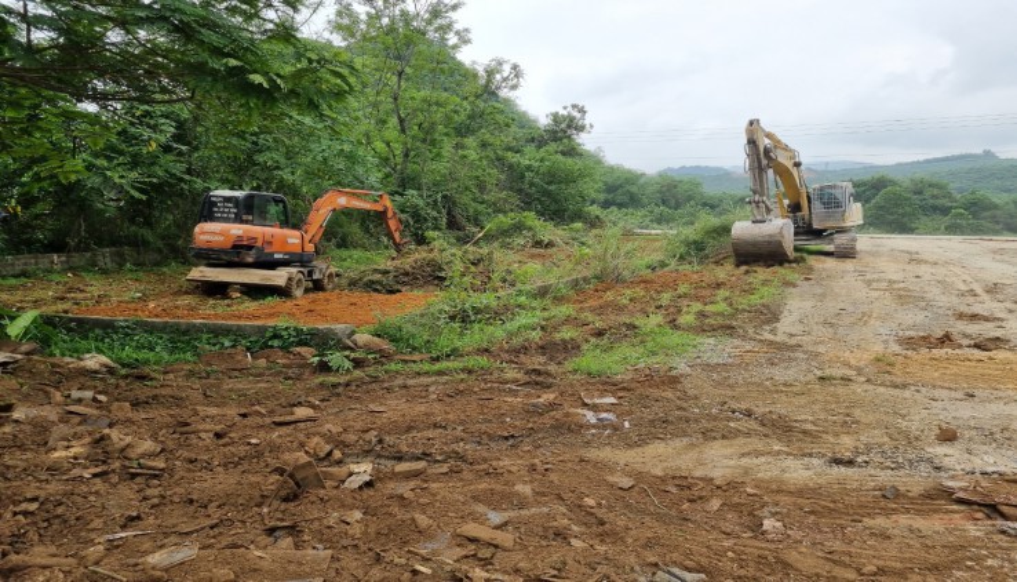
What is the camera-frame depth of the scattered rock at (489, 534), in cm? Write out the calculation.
Opposite edges: (457, 528), (514, 544)
Actual span across the view ≈ 31.7 cm
Apparent span = √((514 − 457)² + (544 − 528)²) = 59 px
Focal length ≈ 640 px
Depth = focal length × actual span ÷ apparent span = 640 × 31.7 ÷ 59 = 343.9 cm
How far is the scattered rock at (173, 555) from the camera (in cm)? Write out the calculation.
Opposite edges: (144, 565), (198, 547)
Actual span across the view ≈ 27.8 cm
Apparent span = √((198 − 144)² + (565 − 547)²) = 57 px
Depth = focal length × actual span ÷ apparent span = 640 × 27.8 ÷ 57 = 312.1 cm
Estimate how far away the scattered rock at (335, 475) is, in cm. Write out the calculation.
Opposite edges: (320, 475), (351, 473)
Actual span across the view ≈ 20.2 cm
Apparent span = √((351 − 320)² + (475 − 473)²) = 31 px
Depth = focal length × actual span ÷ apparent span = 640 × 20.2 ÷ 31 = 417.0 cm
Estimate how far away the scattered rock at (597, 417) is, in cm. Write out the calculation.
Opposite edges: (581, 415), (617, 419)
Actual span across the view ≈ 31.9 cm
Apparent span = √((617 − 581)² + (419 − 415)²) = 36 px
Depth = focal length × actual span ÷ apparent span = 640 × 31.9 ÷ 36 = 567.1 cm
